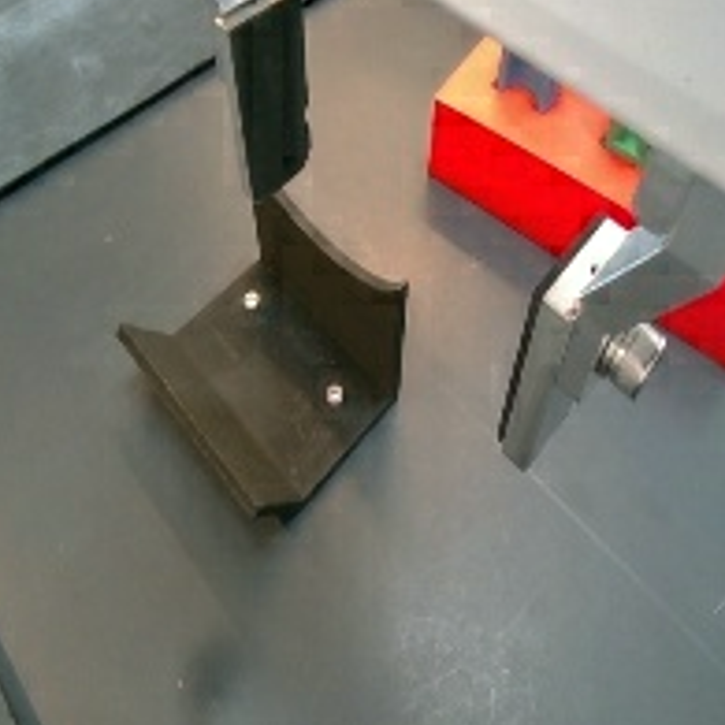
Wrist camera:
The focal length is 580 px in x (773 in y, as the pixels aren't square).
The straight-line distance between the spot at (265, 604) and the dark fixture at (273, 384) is 4 inches.
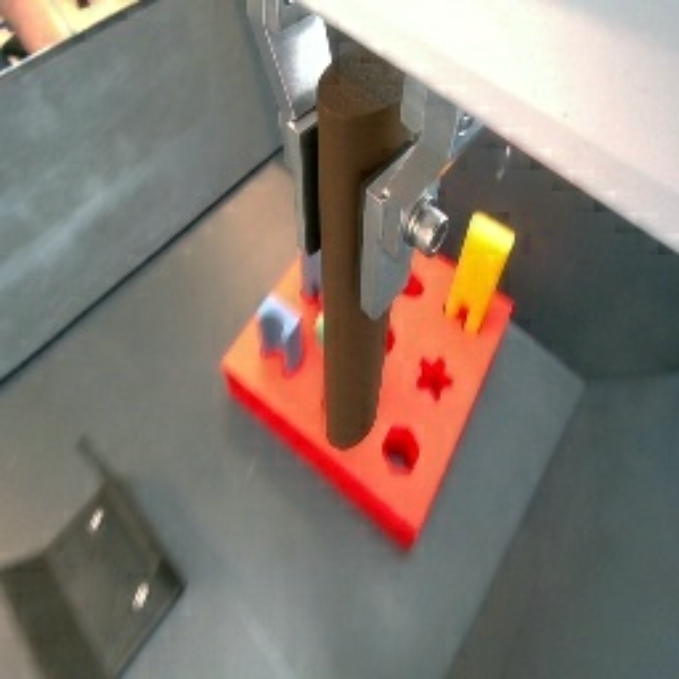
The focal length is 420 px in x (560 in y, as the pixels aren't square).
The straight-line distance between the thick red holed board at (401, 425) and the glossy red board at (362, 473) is 2 inches.
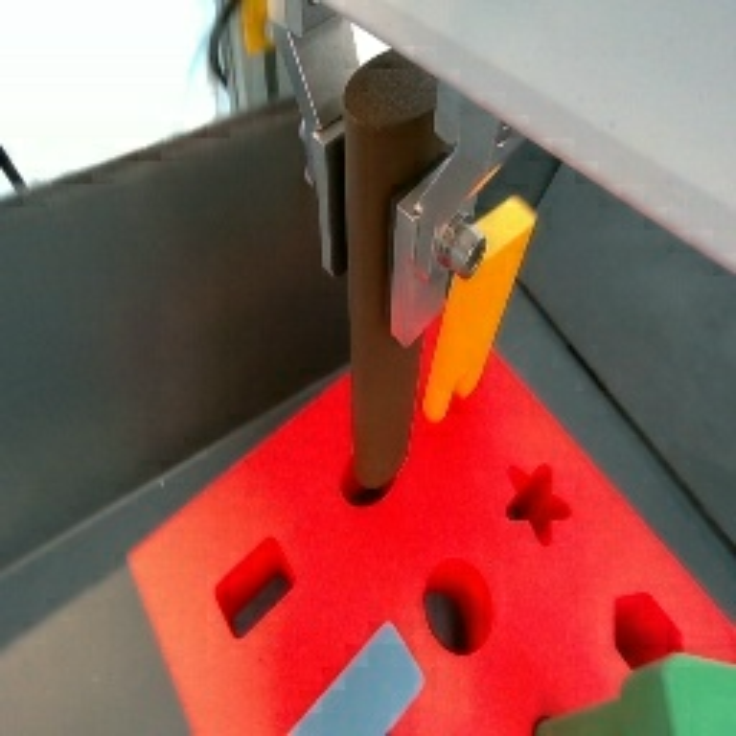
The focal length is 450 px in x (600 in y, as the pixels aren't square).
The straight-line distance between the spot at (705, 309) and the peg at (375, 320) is 11 inches.
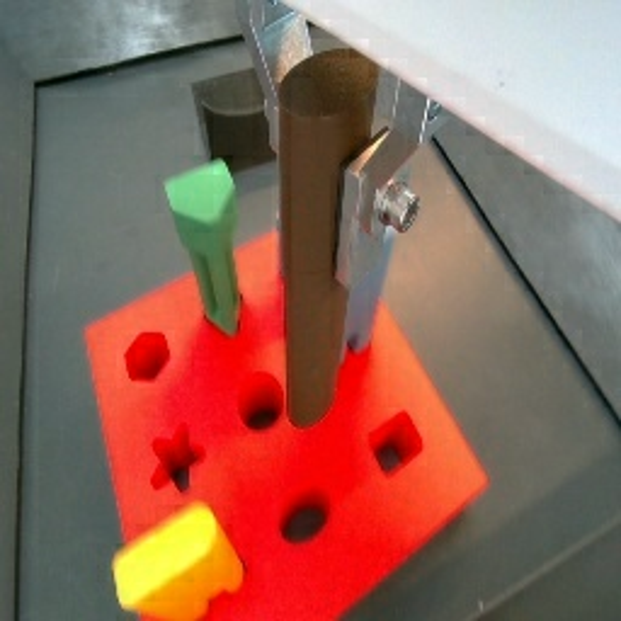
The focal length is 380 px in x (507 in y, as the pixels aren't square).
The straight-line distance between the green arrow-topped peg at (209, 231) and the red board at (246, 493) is 5 inches.
